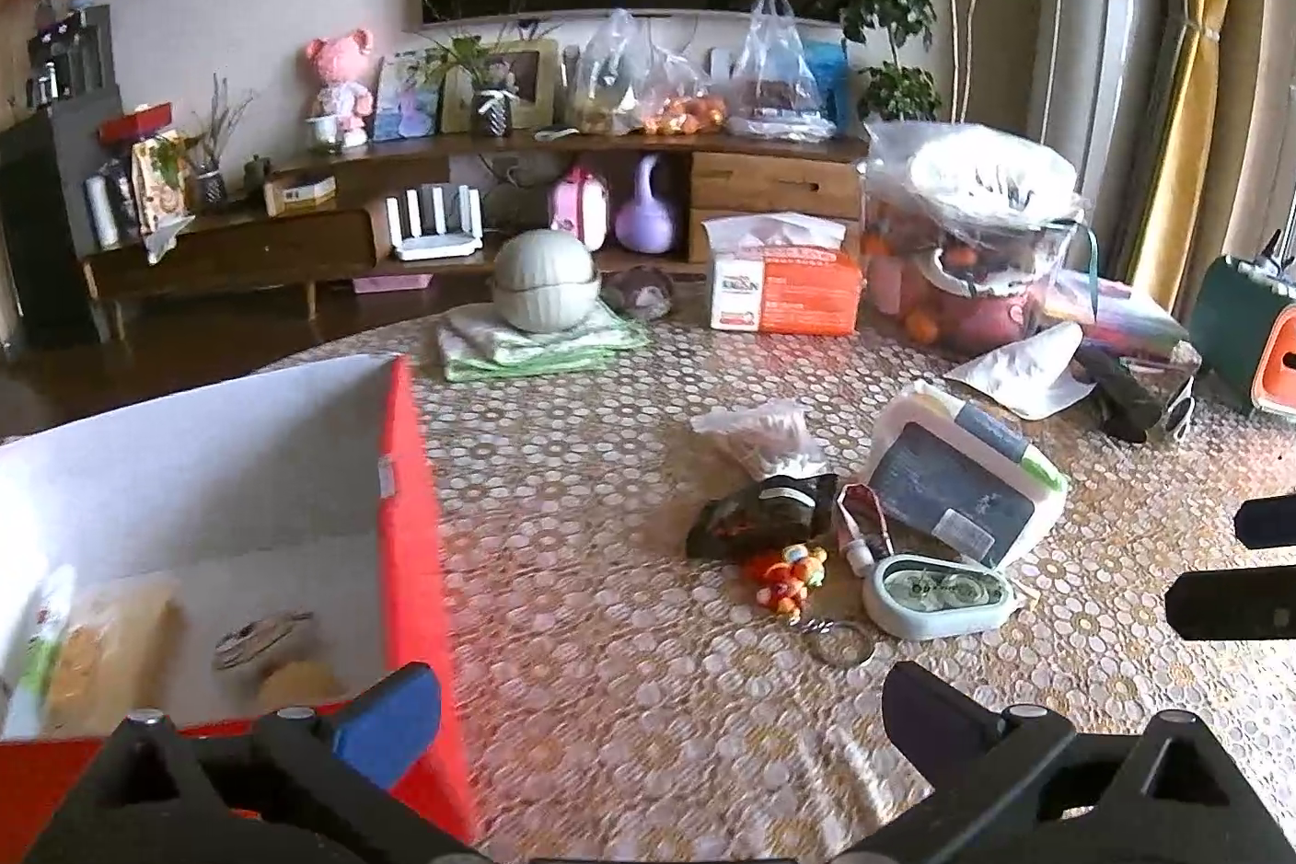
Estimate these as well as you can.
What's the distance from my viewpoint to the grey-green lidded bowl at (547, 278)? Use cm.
The depth is 51.3 cm.
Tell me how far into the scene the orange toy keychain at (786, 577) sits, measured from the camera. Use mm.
333 mm from the camera.
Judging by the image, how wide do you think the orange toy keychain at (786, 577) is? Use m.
I'd put it at 0.037 m.
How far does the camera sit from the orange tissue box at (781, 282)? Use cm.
55.1 cm from the camera.
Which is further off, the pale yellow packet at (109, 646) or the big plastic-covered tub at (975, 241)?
That would be the big plastic-covered tub.
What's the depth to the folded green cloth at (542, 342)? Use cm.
The camera is 53.3 cm from the folded green cloth at (542, 342).
